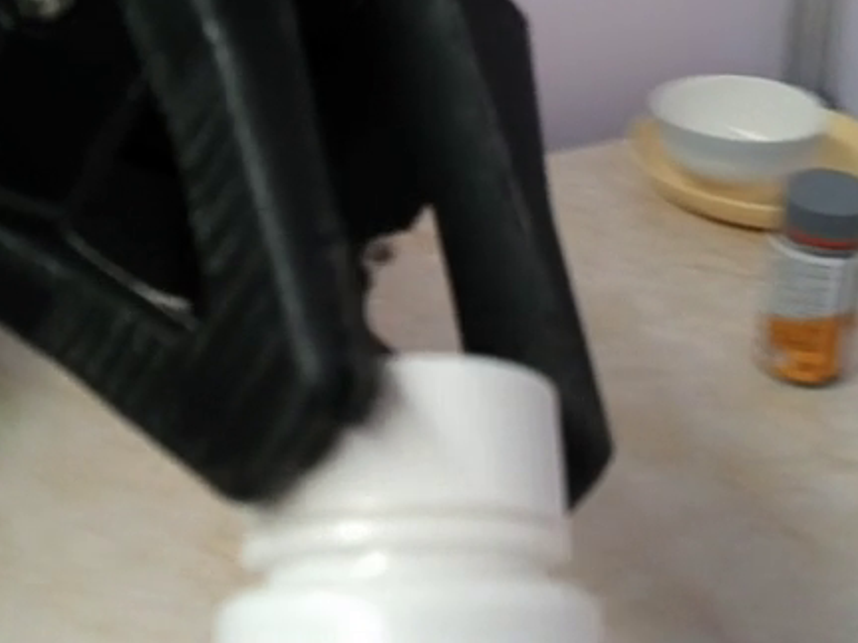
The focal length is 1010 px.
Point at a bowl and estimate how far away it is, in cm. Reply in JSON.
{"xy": [721, 147], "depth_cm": 64.5}
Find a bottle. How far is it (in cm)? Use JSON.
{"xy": [819, 251], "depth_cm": 47.8}
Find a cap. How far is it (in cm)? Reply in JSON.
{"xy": [831, 205], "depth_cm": 47.6}
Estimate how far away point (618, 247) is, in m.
0.661
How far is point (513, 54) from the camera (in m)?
0.137
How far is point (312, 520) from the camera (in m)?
0.075
